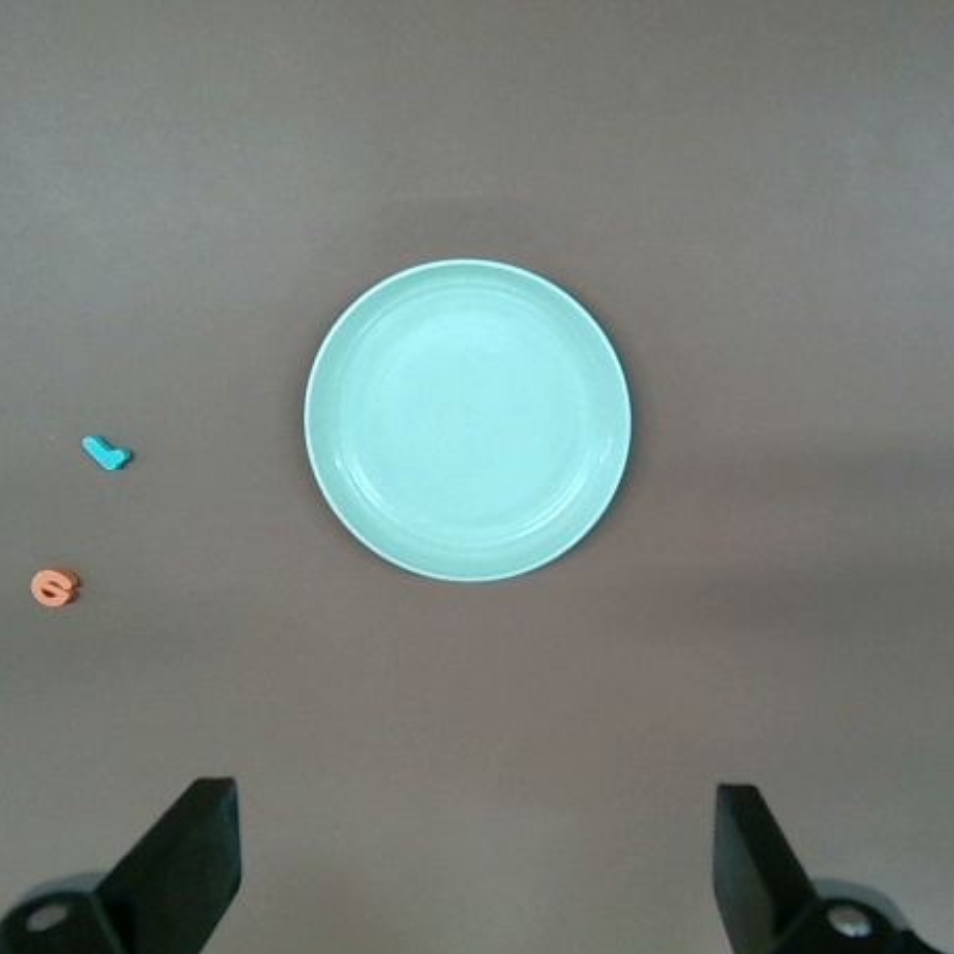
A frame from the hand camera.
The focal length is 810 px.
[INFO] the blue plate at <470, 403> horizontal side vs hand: Left.
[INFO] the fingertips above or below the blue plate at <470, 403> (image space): Below.
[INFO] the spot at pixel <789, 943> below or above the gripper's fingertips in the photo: Below.
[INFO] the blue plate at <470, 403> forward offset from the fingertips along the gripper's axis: 14.1 in.
